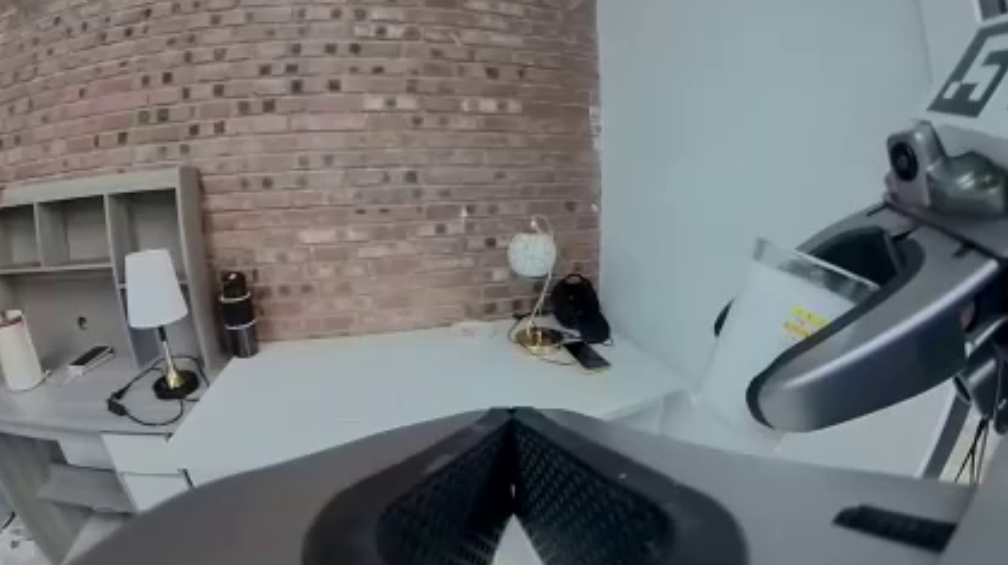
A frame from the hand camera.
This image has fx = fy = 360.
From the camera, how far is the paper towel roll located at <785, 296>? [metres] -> 0.115
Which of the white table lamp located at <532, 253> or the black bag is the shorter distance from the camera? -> white table lamp
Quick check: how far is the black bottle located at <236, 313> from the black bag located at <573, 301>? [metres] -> 1.036
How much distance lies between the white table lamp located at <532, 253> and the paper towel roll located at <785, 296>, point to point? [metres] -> 0.826
